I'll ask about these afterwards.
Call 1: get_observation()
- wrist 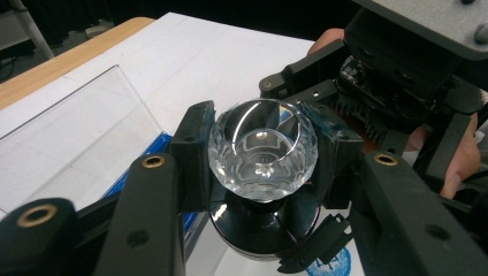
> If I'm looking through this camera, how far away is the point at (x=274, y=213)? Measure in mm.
About 100 mm
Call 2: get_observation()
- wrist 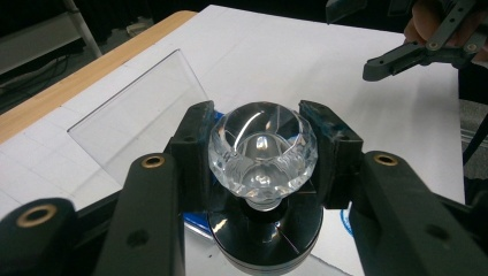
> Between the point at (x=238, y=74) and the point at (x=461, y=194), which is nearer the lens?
The point at (x=461, y=194)
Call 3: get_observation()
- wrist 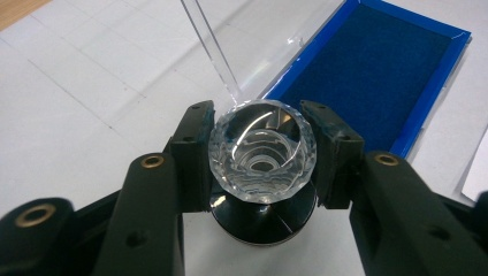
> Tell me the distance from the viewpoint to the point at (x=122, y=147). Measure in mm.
About 156 mm
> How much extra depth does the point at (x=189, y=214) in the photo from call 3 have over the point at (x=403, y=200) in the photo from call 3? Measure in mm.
About 76 mm
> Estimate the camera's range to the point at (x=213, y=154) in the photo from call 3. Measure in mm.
About 87 mm
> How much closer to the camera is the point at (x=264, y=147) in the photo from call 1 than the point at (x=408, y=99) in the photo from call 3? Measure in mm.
60 mm
